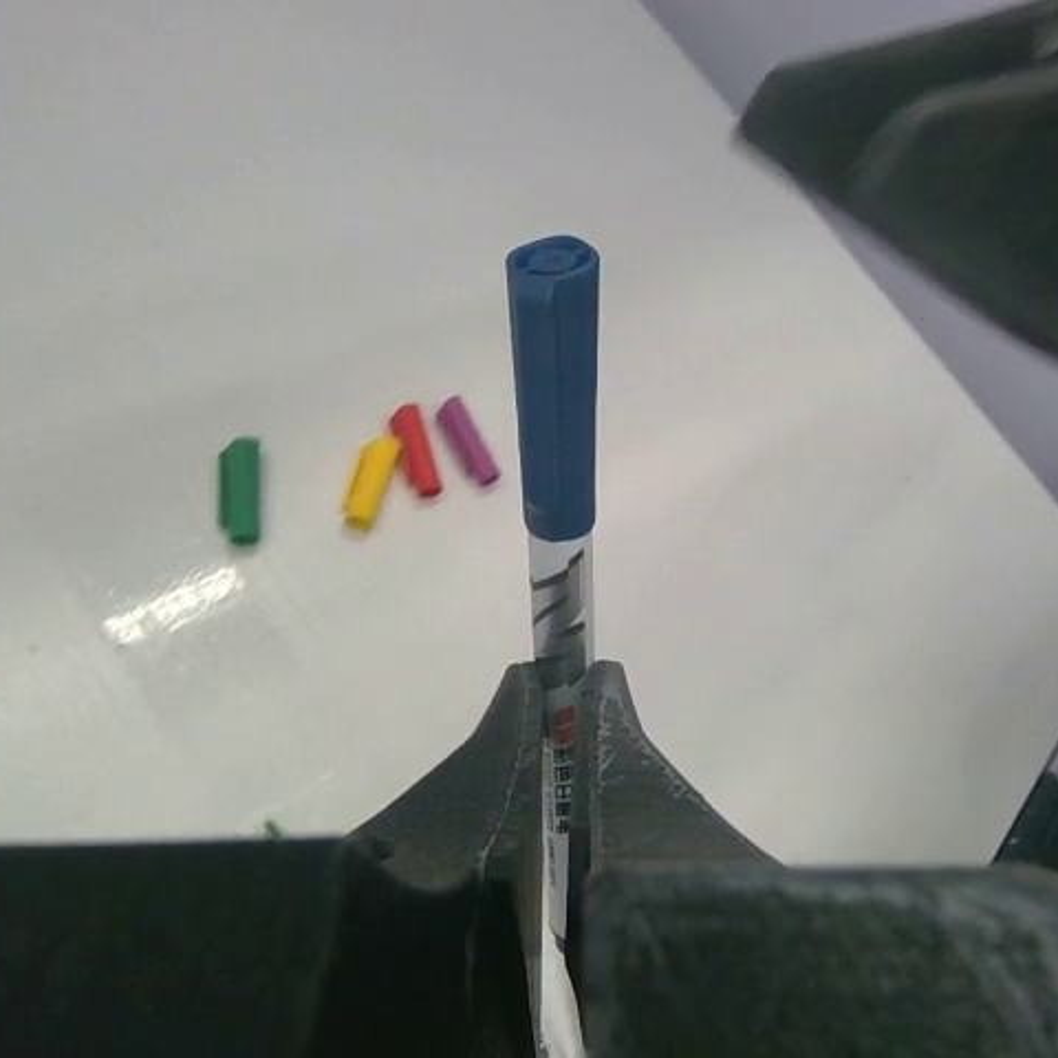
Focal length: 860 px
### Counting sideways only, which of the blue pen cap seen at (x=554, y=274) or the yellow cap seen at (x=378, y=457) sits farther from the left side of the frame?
the blue pen cap

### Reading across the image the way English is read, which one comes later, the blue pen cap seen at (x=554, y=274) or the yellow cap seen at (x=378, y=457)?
the blue pen cap

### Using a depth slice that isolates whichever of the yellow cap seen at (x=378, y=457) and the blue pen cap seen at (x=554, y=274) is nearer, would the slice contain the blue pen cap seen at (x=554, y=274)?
yes

